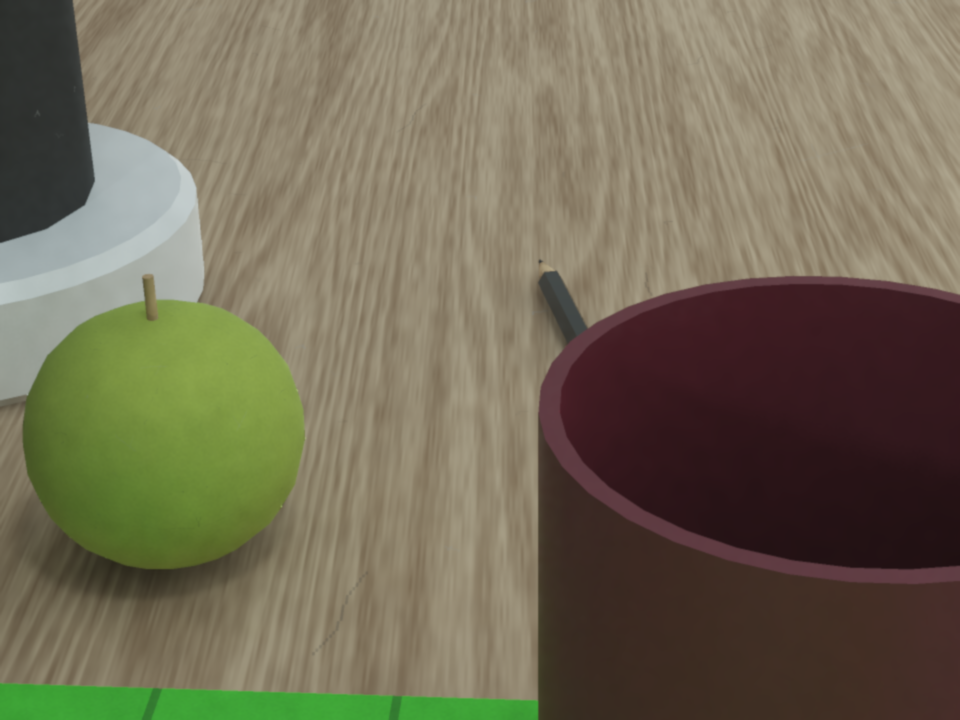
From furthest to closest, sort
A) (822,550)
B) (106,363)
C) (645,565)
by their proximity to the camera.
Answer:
1. (106,363)
2. (822,550)
3. (645,565)

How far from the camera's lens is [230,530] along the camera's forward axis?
0.388m

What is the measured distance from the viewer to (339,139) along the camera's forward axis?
64.7cm

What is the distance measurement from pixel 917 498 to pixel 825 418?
20mm

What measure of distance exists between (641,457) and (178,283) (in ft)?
0.799

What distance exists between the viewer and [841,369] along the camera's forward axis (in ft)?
0.960

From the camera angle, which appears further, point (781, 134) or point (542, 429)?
point (781, 134)

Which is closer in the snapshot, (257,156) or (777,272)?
(777,272)

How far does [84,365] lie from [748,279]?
159 mm

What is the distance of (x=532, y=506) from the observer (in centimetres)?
42.8

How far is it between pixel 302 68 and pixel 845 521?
45.6cm

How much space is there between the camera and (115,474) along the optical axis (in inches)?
14.75

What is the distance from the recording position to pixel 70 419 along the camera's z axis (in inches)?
14.88

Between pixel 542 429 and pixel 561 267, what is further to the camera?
pixel 561 267

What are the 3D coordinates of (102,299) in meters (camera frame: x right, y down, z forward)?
(-0.100, -0.016, 0.477)

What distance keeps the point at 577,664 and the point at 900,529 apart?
80 millimetres

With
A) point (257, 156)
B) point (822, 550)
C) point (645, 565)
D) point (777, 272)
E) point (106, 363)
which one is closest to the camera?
point (645, 565)

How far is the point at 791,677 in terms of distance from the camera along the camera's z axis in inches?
8.74

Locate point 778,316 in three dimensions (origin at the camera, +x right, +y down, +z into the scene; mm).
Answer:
(48, -7, 289)

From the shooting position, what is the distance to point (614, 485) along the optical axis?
288 mm

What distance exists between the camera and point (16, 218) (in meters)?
0.484

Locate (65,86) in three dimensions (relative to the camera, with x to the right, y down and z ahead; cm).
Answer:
(-11.3, -7.4, 48.8)

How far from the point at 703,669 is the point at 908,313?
8.4 centimetres
